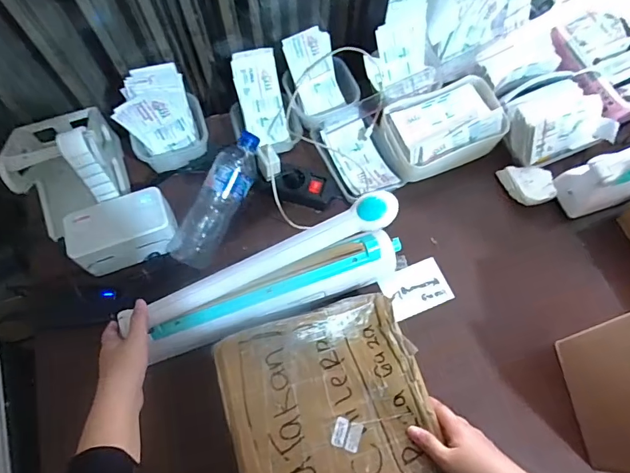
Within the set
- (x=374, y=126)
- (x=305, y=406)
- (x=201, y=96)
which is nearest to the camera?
(x=305, y=406)

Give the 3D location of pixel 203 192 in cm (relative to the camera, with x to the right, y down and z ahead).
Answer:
(-17.5, -6.9, 66.7)

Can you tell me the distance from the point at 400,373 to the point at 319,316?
131 mm

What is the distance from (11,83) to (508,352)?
3.102ft

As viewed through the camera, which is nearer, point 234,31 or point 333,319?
point 333,319

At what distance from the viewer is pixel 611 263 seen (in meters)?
0.722

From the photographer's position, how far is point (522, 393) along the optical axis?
2.116 feet

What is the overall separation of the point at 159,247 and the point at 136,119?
20.6cm

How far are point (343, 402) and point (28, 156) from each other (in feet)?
1.882

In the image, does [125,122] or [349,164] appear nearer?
[125,122]

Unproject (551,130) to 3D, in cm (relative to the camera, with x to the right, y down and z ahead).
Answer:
(40.4, -18.0, 72.8)

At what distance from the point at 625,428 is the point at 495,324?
20.7cm

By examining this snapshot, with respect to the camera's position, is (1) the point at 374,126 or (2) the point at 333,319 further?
(1) the point at 374,126

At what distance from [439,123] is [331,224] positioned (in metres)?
0.352

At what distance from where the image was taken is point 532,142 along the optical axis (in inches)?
28.33

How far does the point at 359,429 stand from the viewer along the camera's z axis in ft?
1.737

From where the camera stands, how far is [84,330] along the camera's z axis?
27.19 inches

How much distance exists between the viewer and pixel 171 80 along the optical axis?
2.188 ft

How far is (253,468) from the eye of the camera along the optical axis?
19.66 inches

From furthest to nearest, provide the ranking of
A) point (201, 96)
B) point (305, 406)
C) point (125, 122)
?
point (201, 96) → point (125, 122) → point (305, 406)

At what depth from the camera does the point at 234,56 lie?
73.2 cm

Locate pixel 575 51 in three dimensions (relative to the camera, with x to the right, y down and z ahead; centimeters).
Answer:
(47.3, -33.6, 77.4)

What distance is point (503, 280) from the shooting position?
720 millimetres
